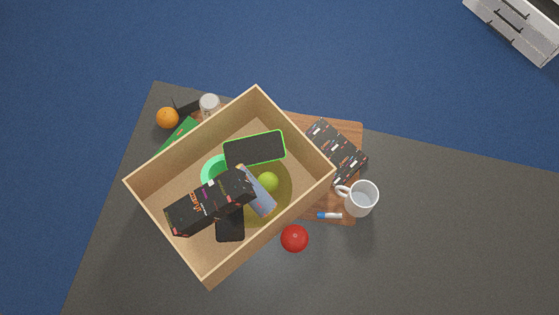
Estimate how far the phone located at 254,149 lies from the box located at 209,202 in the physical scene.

19 cm.

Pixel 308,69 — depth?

232 cm.

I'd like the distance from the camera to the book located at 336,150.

131 cm.

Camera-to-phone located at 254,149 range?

118 cm.

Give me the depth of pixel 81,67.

228 cm.

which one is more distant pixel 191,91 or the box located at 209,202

Pixel 191,91.

